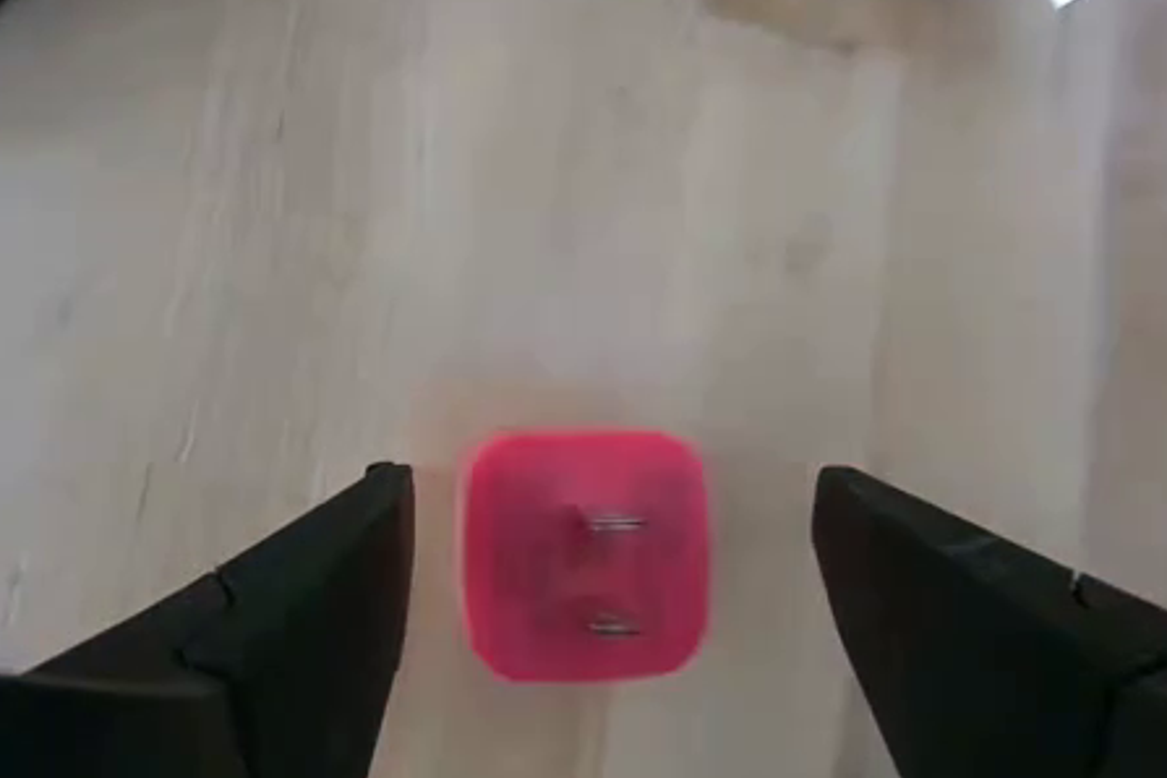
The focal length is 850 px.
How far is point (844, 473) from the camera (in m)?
0.103
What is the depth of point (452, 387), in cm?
14.8
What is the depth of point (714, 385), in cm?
15.4
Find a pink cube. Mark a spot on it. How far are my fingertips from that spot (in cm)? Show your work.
Where the fingertips would meet: pixel (621, 502), depth: about 11.0 cm
Pink cube: pixel (588, 549), depth: about 11.2 cm
Forward = object depth - fingertip depth = 11.2 - 11.0 = 0.2 cm
Right of the fingertips: about -0.4 cm
Down from the fingertips: about 0.7 cm
Straight-line distance = sqrt(forward^2 + right^2 + down^2) = sqrt(0.2^2 + (-0.4)^2 + 0.7^2) = 0.8 cm
